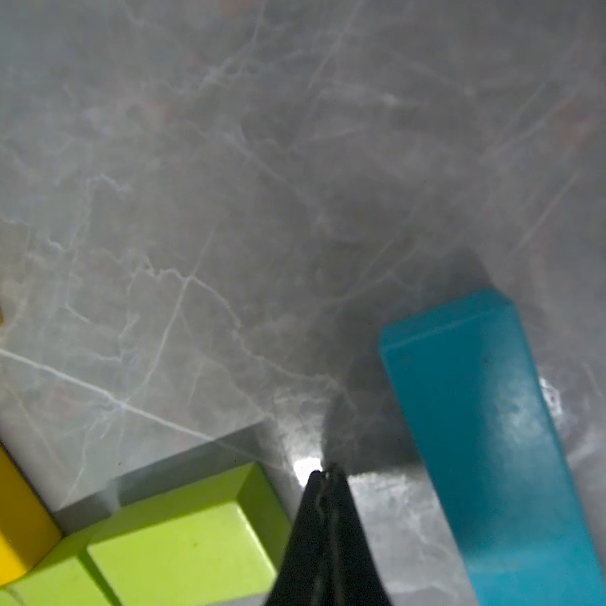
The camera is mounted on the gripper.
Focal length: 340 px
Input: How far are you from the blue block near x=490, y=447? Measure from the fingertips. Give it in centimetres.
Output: ~4.7cm.
